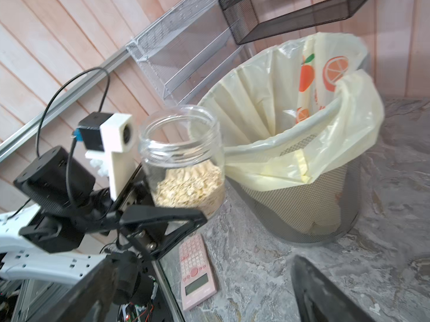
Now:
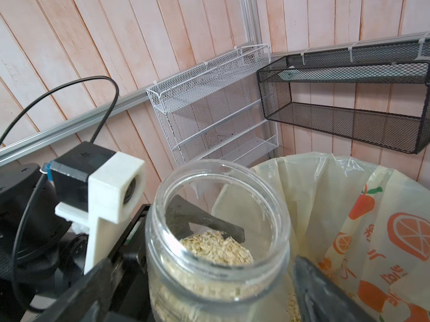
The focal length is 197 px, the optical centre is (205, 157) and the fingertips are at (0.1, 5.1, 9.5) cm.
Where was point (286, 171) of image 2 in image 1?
[245, 75]
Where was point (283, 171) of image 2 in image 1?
[243, 77]
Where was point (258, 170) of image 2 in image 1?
[223, 83]
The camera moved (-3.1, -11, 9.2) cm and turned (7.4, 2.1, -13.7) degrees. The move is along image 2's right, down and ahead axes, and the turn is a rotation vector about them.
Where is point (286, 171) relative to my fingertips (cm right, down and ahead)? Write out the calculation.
Same point in image 1: (245, 75)
Lens distortion: small, but non-square pixels can throw off triangulation
Depth: about 32.5 cm
Right of the camera: about 13.5 cm
Down from the camera: about 2.0 cm
Offset = (right, down, depth) - fingertips = (13.5, 2.0, 32.5) - (0.1, 5.1, 9.5) = (13.4, -3.1, 23.0) cm
Would the fingertips close on that exact spot? no
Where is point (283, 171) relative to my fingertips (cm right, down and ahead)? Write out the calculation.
Same point in image 1: (243, 77)
Lens distortion: small, but non-square pixels can throw off triangulation
Depth: about 32.7 cm
Right of the camera: about 13.1 cm
Down from the camera: about 2.2 cm
Offset = (right, down, depth) - fingertips = (13.1, 2.2, 32.7) - (0.1, 5.1, 9.5) = (13.0, -2.9, 23.2) cm
Would the fingertips close on that exact spot? no
